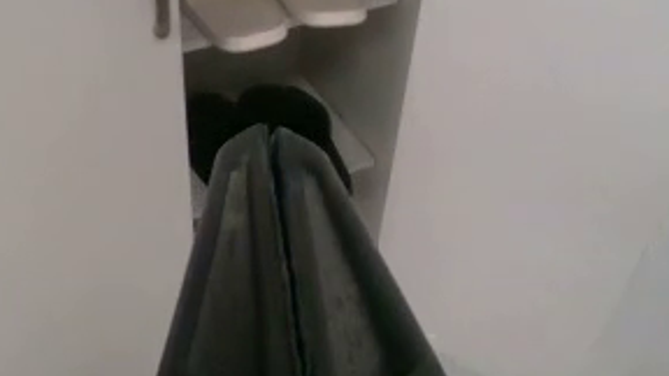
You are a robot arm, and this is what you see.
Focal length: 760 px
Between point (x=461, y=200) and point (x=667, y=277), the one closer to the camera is point (x=461, y=200).
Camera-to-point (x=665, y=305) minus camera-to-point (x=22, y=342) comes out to 0.604m.
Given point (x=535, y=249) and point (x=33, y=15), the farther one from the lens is point (x=535, y=249).
